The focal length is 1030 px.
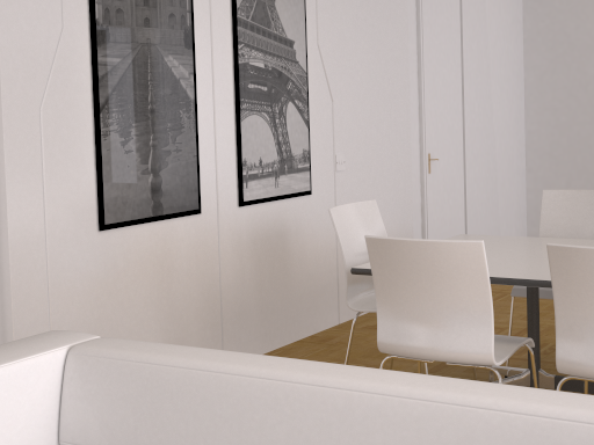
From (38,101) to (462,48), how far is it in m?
5.09

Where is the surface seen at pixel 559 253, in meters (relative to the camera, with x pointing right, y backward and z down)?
(0.89, -3.54, 0.10)

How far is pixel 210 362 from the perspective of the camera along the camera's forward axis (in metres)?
2.34

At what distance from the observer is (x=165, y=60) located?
5113 millimetres

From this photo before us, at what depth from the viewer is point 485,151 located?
9309 mm

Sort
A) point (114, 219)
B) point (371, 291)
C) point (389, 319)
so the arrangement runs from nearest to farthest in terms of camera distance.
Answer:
1. point (389, 319)
2. point (114, 219)
3. point (371, 291)

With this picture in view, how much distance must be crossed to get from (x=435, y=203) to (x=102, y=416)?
6.14 metres

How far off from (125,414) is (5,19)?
238 centimetres

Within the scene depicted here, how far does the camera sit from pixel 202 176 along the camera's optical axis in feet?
17.8

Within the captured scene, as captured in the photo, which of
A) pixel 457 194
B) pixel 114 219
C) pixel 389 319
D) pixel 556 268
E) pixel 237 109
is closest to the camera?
pixel 556 268

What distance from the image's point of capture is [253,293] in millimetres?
5891

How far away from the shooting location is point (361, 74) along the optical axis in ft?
22.7

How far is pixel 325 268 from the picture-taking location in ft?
21.6

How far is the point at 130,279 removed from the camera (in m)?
4.97

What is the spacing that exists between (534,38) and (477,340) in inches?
267

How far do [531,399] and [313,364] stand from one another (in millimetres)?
508

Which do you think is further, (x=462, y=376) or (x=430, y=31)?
(x=430, y=31)

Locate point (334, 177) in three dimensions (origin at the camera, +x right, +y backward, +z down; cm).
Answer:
(24, -666, -29)

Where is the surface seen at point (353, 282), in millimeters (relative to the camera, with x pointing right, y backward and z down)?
(269, -4973, 285)

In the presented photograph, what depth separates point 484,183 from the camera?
9.30m

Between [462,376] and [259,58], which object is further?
[259,58]

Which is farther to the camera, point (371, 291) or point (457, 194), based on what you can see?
point (457, 194)

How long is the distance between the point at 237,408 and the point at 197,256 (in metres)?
3.20
